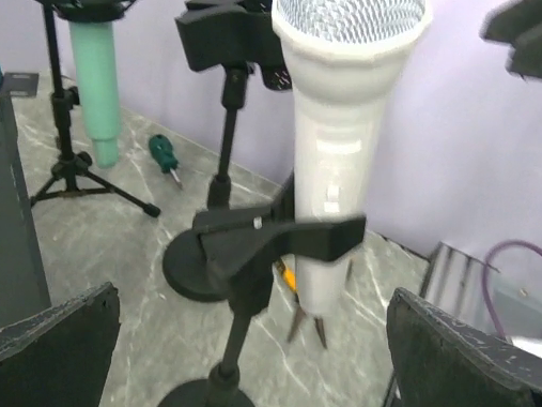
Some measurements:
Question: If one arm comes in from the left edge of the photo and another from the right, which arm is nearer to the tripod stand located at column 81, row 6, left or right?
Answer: left

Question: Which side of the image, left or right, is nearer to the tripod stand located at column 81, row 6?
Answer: left

